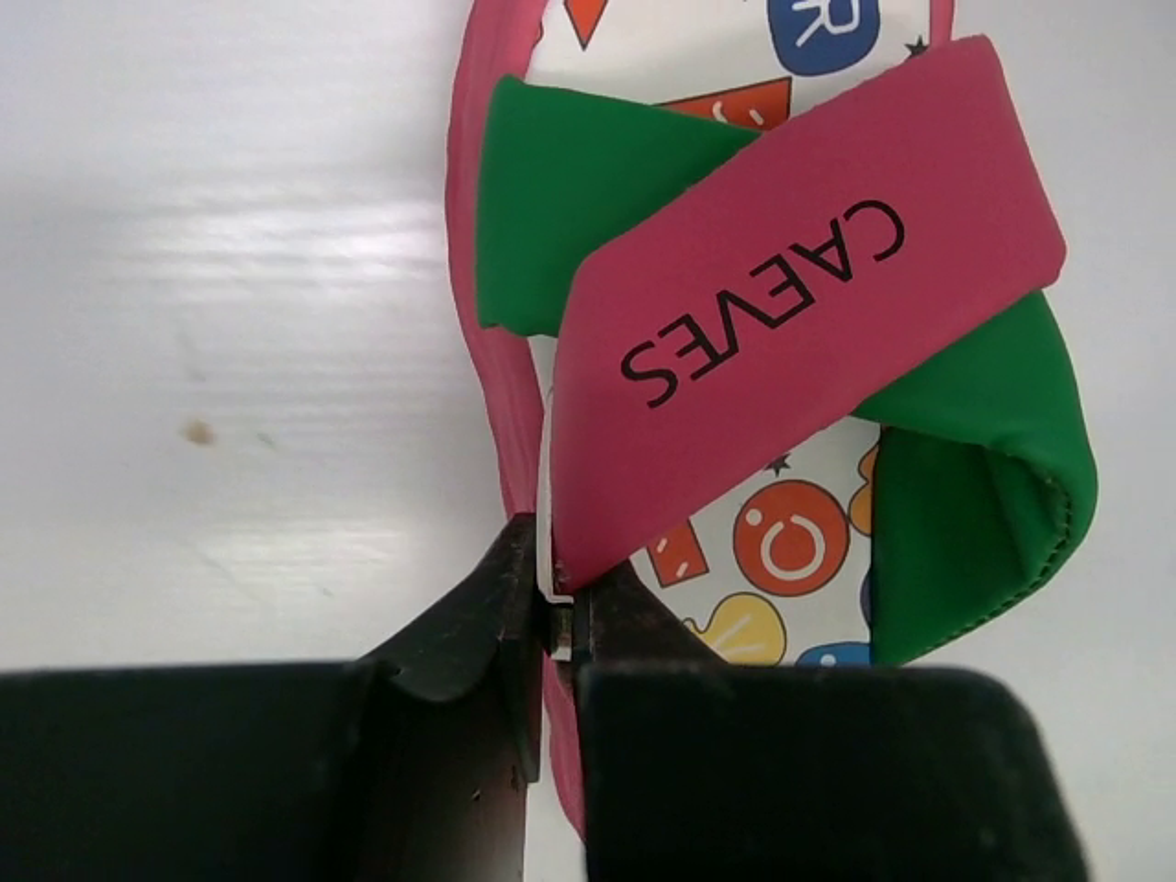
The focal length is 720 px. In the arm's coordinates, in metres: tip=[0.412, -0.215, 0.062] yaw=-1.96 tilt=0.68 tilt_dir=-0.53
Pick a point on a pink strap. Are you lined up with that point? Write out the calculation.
Pink strap: pixel (879, 225)
Where the gripper would land if lowered vertically: (553, 479)
Gap right in the picture ~ 0.046 m
Gap up in the picture ~ 0.058 m
Picture right, in the arm's axes = (cos(yaw), sin(yaw)) = (cos(-1.96), sin(-1.96)) = (-0.379, -0.925)
Picture up, in the arm's axes = (-sin(yaw), cos(yaw)) = (0.925, -0.379)
Move = gap right * picture right + gap up * picture up = 0.046 * (-0.379, -0.925) + 0.058 * (0.925, -0.379) = (0.036, -0.065) m
Target = tip + move = (0.412, -0.215) + (0.036, -0.065) = (0.448, -0.280) m
Length of the move = sqrt(0.036**2 + (-0.065)**2) = 0.074 m
Lined up (within 0.02 m)? 0.074 >= 0.02, so no
